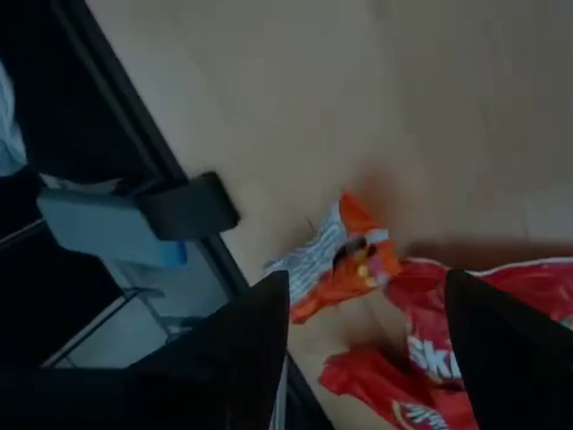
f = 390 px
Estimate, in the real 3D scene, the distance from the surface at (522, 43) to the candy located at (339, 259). Roughly 8.1 cm in a straight line.
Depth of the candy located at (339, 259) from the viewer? That's 13.2 cm.
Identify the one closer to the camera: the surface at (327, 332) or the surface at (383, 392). The surface at (383, 392), I think.
